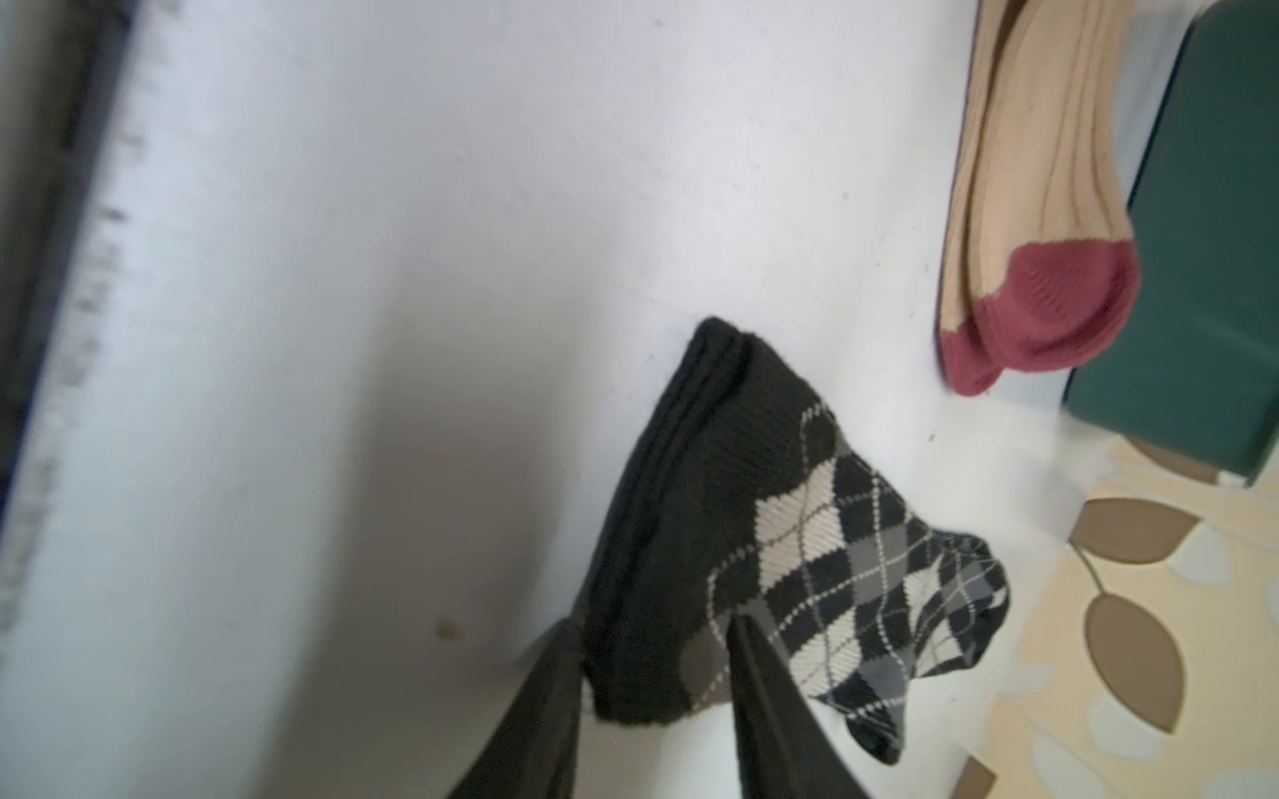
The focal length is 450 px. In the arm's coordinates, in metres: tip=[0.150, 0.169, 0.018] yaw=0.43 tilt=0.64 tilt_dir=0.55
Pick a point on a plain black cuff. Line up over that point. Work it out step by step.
Plain black cuff: pixel (658, 643)
Going straight down, the gripper lands at: (639, 631)
Offset right in the image: about 0.005 m
Offset up in the image: about -0.007 m
Image right, in the arm's axes = (cos(yaw), sin(yaw)) = (cos(0.43), sin(0.43)) = (0.909, 0.417)
Image up, in the arm's axes = (-sin(yaw), cos(yaw)) = (-0.417, 0.909)
Move = offset right * image right + offset up * image up = 0.005 * (0.909, 0.417) + (-0.007) * (-0.417, 0.909) = (0.007, -0.004) m
New position = tip + move = (0.150, 0.169) + (0.007, -0.004) = (0.157, 0.165) m
Length of the move = sqrt(0.007^2 + (-0.004)^2) = 0.008 m
Lined up to begin with (within 0.02 m)? 0.008 < 0.02, so yes
